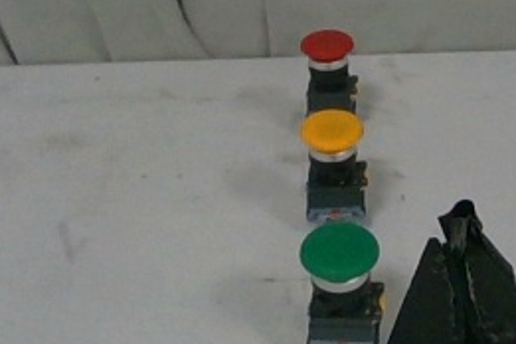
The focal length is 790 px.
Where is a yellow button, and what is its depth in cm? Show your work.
Location: (331, 131)
Opposite edges: (301, 131), (362, 131)
Size in the image = 362 - 301 = 61 px
Real size ~ 3.7 cm
Distance from the camera = focal length * real size / size in the image = 790 * 3.7 / 61 = 47.9 cm
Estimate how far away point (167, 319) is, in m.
0.443
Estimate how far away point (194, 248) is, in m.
0.493
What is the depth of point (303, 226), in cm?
50.7
